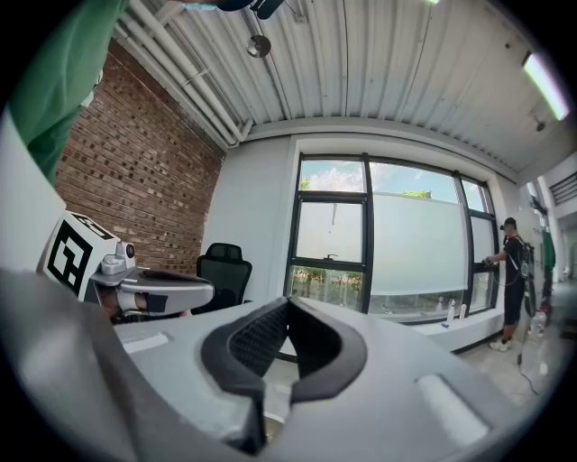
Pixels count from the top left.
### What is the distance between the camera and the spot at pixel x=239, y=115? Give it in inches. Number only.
57.6

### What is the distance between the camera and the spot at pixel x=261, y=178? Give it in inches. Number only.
60.9

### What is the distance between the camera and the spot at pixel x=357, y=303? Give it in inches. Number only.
52.2

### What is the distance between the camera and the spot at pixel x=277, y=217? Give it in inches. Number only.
54.9

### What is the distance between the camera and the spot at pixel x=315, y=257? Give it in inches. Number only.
59.4

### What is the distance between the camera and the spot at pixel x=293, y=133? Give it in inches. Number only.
60.1

